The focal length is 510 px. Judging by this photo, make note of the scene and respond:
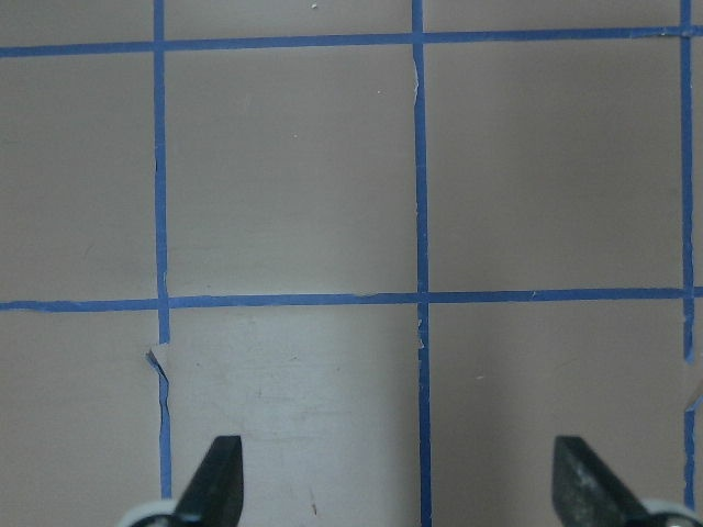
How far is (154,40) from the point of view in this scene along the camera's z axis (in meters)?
0.474

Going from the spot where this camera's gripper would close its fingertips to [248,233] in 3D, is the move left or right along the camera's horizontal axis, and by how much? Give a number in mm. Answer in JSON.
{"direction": "left", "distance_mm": 112}

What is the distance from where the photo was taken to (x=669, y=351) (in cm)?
46.5

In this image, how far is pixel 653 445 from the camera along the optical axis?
0.466 m

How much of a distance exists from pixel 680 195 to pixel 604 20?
175mm

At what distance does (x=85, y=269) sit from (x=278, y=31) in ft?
0.942

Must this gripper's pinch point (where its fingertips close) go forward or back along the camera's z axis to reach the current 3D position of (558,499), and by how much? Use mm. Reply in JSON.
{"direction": "back", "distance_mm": 19}

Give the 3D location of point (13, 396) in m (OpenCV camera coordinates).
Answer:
(-0.325, 0.127, 0.479)

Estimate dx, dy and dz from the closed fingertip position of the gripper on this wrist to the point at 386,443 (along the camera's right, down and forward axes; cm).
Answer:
(1.6, 10.9, 31.2)

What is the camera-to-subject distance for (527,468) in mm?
469

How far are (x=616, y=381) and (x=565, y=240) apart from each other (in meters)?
0.138

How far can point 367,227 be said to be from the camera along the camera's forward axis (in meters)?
0.470

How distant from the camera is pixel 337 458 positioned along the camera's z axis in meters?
0.473

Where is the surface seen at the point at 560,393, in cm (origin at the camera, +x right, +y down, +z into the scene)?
(18.8, 12.1, 46.8)

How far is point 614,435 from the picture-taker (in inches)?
18.38

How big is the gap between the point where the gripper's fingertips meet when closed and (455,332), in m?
0.319

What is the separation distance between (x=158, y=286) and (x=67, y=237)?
3.85 inches

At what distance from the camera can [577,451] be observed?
13.3cm

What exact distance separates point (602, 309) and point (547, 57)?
0.236 metres

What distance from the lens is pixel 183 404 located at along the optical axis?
1.562 ft

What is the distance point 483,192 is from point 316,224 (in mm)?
157

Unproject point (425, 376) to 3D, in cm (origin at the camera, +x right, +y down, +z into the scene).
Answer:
(6.4, 10.5, 47.0)
